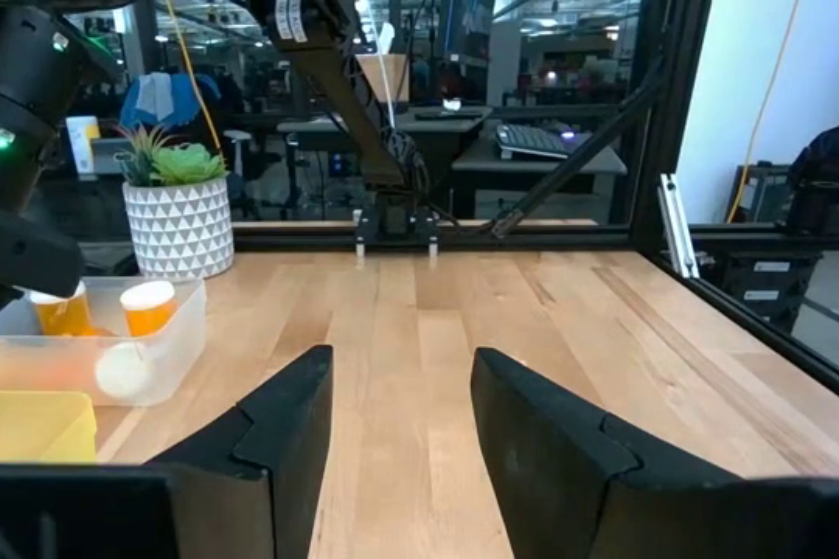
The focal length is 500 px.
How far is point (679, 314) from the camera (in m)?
0.545
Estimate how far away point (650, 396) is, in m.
0.406
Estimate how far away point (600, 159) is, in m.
1.089
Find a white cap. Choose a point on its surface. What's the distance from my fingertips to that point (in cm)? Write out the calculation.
Where the fingertips would meet: at (405, 372), depth: about 11.0 cm
White cap: at (153, 294), depth: about 45.2 cm
Forward = object depth - fingertip depth = 45.2 - 11.0 = 34.2 cm
Right of the fingertips: about -19.5 cm
Down from the fingertips: about -1.0 cm
Straight-line distance = sqrt(forward^2 + right^2 + down^2) = sqrt(34.2^2 + (-19.5)^2 + (-1.0)^2) = 39.4 cm
